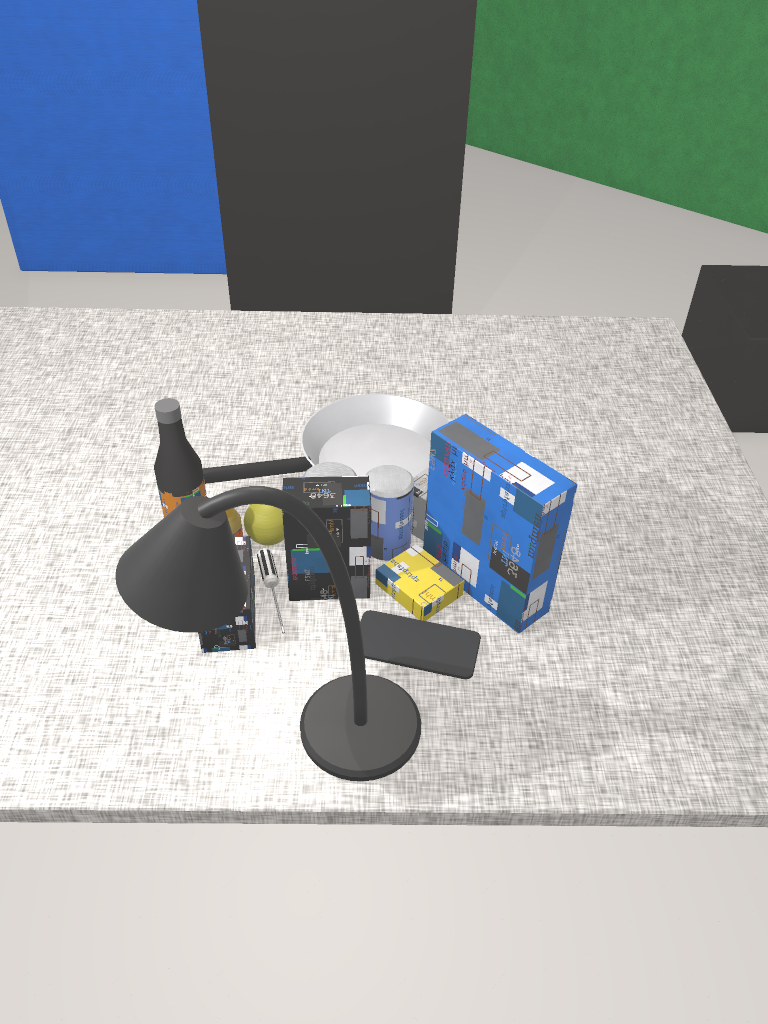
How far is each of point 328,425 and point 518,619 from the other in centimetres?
48.1

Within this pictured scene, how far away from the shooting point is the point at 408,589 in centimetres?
108.7

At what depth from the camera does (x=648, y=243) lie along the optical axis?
11.274 feet

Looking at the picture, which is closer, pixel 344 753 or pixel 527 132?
pixel 344 753

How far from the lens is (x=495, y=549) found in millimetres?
1032

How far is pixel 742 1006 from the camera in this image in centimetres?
133.4

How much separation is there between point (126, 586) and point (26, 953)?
961mm

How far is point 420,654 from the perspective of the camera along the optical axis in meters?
1.035

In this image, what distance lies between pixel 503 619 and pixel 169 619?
483mm

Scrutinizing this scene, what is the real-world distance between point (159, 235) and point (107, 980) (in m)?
2.463

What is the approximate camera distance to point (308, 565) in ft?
3.491

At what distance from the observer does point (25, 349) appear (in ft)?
5.095

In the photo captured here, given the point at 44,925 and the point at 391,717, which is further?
the point at 44,925

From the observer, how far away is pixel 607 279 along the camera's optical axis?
3.191 m

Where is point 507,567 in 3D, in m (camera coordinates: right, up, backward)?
(0.149, -0.067, -1.029)

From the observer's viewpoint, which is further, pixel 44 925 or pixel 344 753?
pixel 44 925

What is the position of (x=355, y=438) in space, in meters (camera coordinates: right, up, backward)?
(-0.046, 0.118, -1.365)
